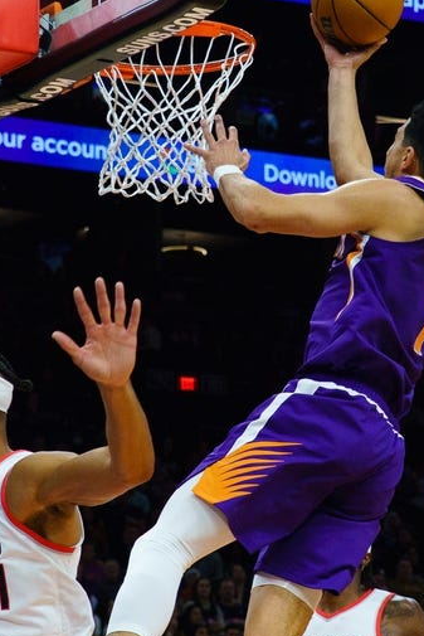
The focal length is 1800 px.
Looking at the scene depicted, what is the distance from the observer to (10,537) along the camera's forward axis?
6.04 meters

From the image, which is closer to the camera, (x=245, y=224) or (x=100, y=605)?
(x=245, y=224)

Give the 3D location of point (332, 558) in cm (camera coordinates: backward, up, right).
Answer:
(-538, -72, 36)

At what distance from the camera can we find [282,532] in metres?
5.32

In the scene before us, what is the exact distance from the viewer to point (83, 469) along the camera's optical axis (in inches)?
225

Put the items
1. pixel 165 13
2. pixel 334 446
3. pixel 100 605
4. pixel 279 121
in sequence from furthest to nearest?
pixel 279 121 > pixel 100 605 > pixel 165 13 > pixel 334 446

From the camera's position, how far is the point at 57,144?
19871mm

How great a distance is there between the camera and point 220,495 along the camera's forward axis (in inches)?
208

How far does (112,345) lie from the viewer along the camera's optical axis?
213 inches

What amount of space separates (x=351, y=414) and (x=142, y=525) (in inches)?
547

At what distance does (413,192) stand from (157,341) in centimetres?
1906

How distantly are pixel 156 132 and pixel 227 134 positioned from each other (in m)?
2.03

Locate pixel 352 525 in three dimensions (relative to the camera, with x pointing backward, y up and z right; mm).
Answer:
(-5450, -628, 426)

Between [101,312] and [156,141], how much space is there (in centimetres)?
306

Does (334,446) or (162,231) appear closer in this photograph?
(334,446)

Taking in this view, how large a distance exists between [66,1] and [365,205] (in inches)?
88.4

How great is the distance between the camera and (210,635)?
16813 millimetres

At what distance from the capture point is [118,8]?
22.4 feet

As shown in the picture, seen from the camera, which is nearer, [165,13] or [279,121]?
[165,13]

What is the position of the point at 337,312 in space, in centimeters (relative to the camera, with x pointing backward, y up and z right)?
(-554, 2, 39)

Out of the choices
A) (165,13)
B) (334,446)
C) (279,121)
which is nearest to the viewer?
(334,446)

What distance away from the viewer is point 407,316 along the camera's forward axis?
551 centimetres

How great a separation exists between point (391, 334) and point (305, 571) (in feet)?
2.50
